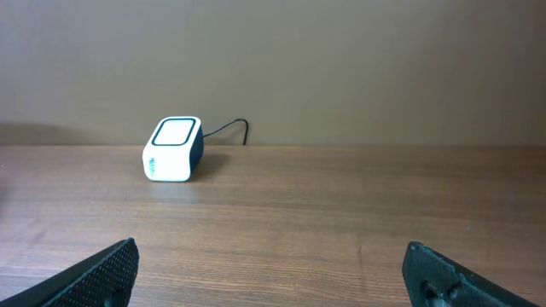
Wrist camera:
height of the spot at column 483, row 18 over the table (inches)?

9.7

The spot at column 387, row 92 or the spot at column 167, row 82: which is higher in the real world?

spot at column 167, row 82

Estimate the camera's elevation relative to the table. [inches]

10.2

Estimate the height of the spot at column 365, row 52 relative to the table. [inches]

7.7

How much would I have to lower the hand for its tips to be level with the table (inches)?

7.4

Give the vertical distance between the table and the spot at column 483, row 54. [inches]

7.3

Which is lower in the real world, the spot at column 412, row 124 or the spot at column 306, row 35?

spot at column 412, row 124

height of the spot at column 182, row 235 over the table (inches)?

0.0

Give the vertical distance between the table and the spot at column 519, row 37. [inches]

8.3

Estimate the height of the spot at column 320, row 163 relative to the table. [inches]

0.0

